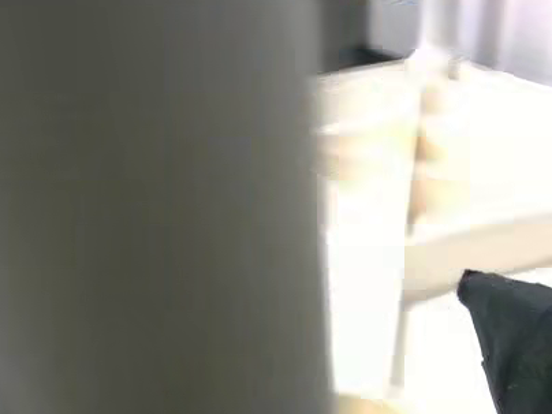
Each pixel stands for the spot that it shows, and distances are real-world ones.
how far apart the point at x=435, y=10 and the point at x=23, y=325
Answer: Approximately 26.0 inches.
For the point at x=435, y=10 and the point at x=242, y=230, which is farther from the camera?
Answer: The point at x=435, y=10.
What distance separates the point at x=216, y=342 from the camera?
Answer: Approximately 2.4 inches.
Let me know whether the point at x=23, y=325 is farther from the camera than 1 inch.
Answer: Yes.
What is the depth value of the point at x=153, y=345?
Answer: Approximately 2.4 inches.
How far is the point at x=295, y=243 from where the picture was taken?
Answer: Approximately 2.6 inches.
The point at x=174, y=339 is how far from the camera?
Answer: Approximately 2.4 inches.
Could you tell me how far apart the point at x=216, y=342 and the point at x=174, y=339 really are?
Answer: Approximately 0.2 inches.
